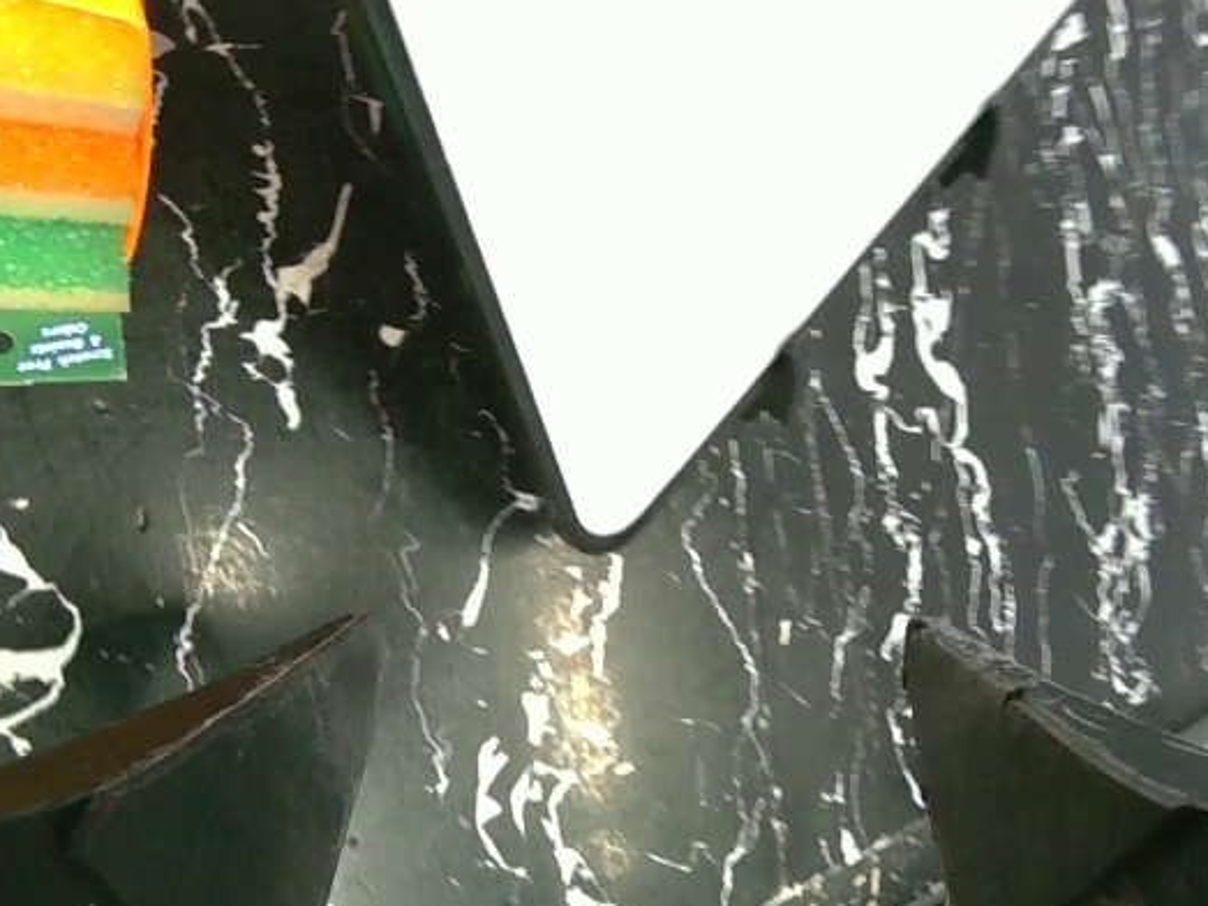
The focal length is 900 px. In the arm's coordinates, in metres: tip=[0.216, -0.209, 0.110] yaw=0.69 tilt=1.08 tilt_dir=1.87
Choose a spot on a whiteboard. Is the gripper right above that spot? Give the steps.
Whiteboard: pixel (682, 144)
Going straight down, the gripper lands at: (404, 621)
Offset right in the picture: about 0.029 m
Offset up in the picture: about 0.106 m
Picture right, in the arm's axes = (cos(yaw), sin(yaw)) = (cos(0.69), sin(0.69)) = (0.771, 0.637)
Picture up, in the arm's axes = (-sin(yaw), cos(yaw)) = (-0.637, 0.771)
Move = offset right * picture right + offset up * picture up = 0.029 * (0.771, 0.637) + 0.106 * (-0.637, 0.771) = (-0.045, 0.100) m
Goal = tip + move = (0.216, -0.209) + (-0.045, 0.100) = (0.171, -0.109) m
Length of the move = sqrt((-0.045)^2 + 0.100^2) = 0.110 m
Lined up (within 0.02 m)? 0.110 >= 0.02, so no
